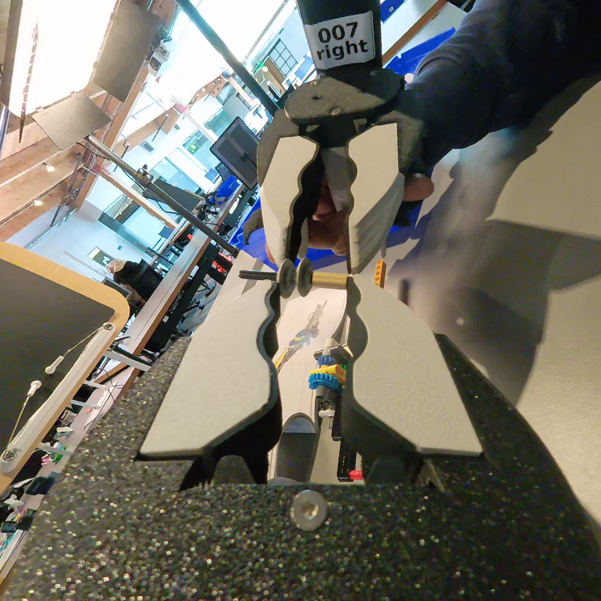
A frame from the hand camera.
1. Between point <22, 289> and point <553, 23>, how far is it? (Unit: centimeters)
70 centimeters
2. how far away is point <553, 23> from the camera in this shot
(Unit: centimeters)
25 centimeters
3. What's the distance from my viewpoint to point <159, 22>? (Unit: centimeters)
65 centimeters
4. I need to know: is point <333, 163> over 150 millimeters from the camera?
yes
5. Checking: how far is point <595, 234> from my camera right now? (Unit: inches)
8 inches
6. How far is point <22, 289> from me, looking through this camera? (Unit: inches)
19 inches
